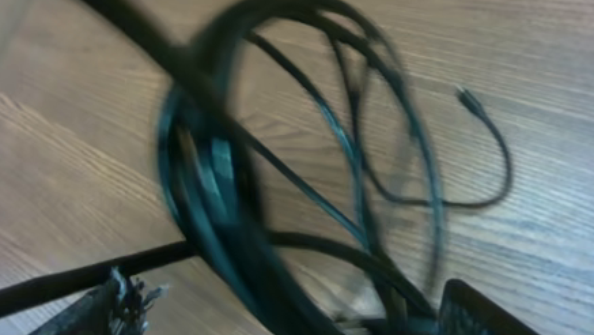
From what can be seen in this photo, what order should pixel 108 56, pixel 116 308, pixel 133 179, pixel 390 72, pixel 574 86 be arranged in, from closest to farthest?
pixel 116 308 < pixel 574 86 < pixel 390 72 < pixel 133 179 < pixel 108 56

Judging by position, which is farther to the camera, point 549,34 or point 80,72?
point 80,72

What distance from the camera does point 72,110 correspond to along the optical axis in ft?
2.063

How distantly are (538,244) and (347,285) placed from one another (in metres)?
0.163

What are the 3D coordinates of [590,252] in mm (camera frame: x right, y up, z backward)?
(223, -64, -338)

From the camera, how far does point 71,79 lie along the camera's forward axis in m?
0.649

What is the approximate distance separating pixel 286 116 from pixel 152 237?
0.682ft

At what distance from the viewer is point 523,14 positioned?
1.310 feet

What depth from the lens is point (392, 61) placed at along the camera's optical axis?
0.443 meters

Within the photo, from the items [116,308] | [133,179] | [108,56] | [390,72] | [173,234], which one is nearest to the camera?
[116,308]

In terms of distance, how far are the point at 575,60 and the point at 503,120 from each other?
3.07 inches

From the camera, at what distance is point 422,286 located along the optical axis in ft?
1.252

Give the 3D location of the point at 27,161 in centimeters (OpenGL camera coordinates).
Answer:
(-39.5, 0.9, -64.2)

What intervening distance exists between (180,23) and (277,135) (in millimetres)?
236

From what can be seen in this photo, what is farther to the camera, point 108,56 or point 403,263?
point 108,56

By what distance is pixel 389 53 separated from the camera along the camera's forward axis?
44.3 cm

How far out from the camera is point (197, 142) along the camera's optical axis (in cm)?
9.4

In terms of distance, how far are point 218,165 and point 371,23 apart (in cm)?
40.9

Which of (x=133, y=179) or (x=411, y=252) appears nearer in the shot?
(x=411, y=252)

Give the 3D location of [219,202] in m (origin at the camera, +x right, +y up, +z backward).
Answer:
(-0.016, -0.007, -0.094)

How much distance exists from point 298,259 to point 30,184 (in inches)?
16.96

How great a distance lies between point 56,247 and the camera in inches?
22.58

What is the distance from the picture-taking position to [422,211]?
0.396 m
